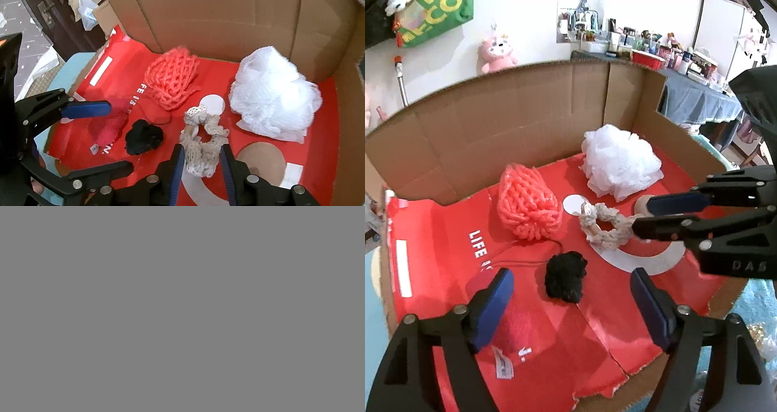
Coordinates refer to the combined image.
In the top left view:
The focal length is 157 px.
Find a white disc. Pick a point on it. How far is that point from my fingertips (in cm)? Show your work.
Where the fingertips would meet: at (202, 152), depth ≈ 12.9 cm
White disc: at (212, 105), depth ≈ 19.1 cm
Ahead = object depth - fingertip depth = 19.1 - 12.9 = 6.2 cm
Right of the fingertips ≈ 1.3 cm
Down from the fingertips ≈ -4.1 cm
Total distance = √(ahead² + right² + down²) = √(6.2² + 1.3² + (-4.1)²) = 7.5 cm
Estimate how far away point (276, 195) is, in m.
0.065
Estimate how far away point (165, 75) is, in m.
0.169
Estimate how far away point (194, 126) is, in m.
0.160
